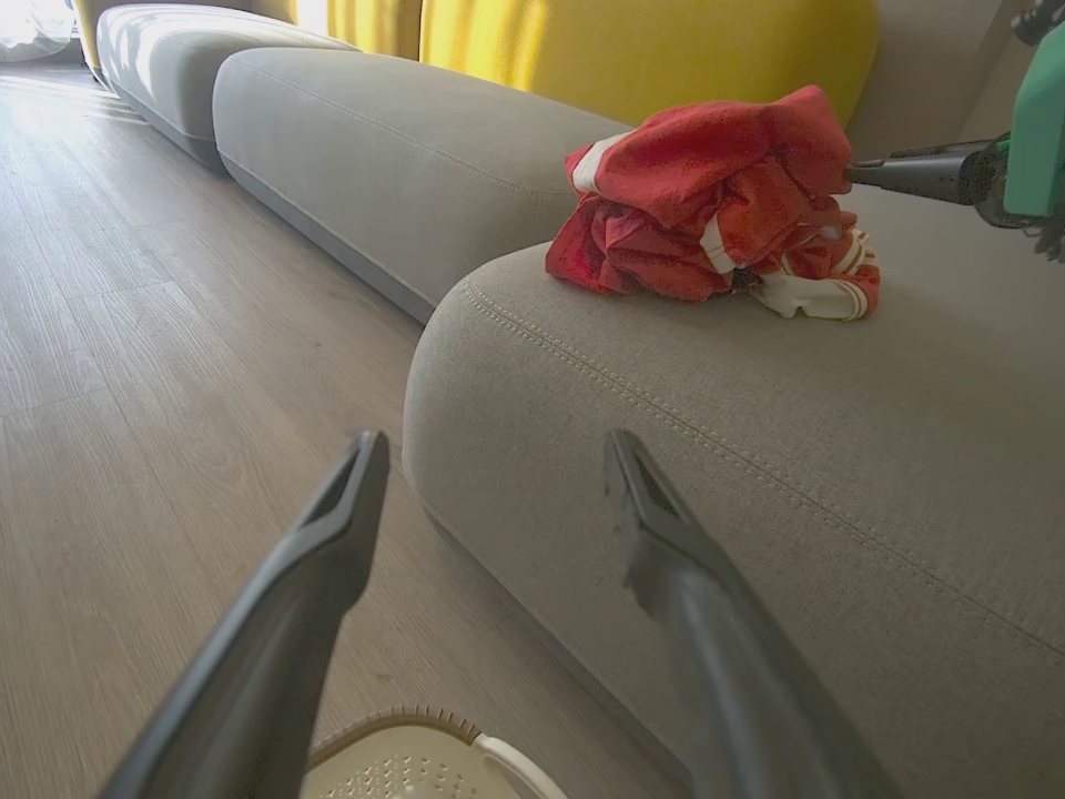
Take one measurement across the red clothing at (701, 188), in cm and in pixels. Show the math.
True size ~ 19.0 cm
Edge pixels: (569, 177), (833, 200)
Size in the image = sqrt((833 - 569)**2 + (200 - 177)**2) = 265 px
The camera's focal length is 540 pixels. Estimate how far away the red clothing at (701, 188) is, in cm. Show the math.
Depth = focal length * true size / size in the image = 540 * 19.0 / 265 = 38.7 cm
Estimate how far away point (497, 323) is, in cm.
43.2
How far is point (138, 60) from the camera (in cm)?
164.7
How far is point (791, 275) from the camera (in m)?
0.396
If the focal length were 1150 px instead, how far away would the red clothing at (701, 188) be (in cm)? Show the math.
Depth = focal length * true size / size in the image = 1150 * 19.0 / 265 = 82.5 cm
